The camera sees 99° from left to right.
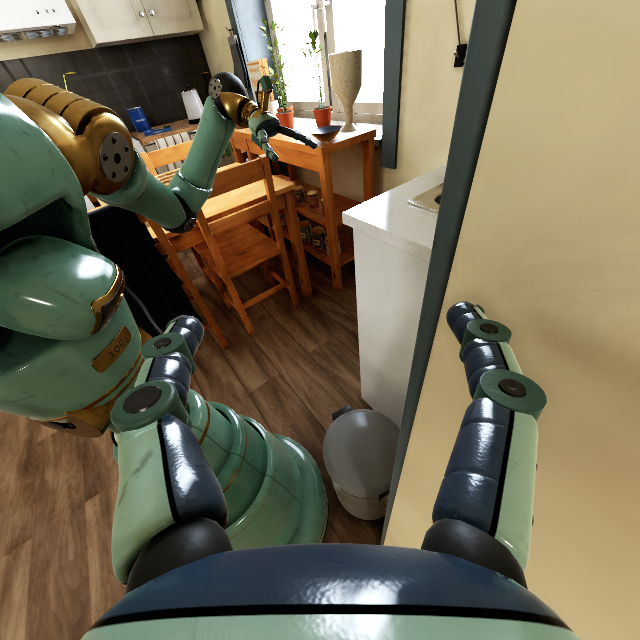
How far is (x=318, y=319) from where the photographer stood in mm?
1729

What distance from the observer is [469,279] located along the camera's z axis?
0.105 m

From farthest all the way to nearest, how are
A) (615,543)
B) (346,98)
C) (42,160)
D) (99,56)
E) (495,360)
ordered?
(99,56), (346,98), (42,160), (615,543), (495,360)

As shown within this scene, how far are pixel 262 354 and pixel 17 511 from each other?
3.951 ft

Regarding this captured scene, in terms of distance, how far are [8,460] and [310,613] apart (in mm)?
2100

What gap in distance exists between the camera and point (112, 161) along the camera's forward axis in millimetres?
330

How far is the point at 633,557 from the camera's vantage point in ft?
0.357

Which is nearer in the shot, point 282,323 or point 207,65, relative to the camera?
point 282,323

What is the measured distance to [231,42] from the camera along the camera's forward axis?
1.981 m

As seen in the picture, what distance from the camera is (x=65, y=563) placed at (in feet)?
3.285

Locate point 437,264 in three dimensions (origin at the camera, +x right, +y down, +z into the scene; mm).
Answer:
(49, -23, 114)

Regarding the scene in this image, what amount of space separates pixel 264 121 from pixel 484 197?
498mm

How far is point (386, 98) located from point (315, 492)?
1700mm

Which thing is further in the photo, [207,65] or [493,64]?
[207,65]

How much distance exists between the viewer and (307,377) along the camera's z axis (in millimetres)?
1433

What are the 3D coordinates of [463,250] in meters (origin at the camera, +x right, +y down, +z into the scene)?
(0.053, -0.026, 0.101)

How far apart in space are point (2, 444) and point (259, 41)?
9.853 feet

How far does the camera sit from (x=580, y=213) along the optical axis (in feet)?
0.227

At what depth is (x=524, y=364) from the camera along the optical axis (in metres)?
0.105

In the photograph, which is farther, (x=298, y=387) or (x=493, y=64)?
(x=298, y=387)

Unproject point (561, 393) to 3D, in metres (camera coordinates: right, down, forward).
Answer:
(0.087, 0.026, 0.098)

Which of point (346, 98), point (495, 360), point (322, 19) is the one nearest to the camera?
point (495, 360)

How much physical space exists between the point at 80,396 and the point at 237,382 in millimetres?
1192
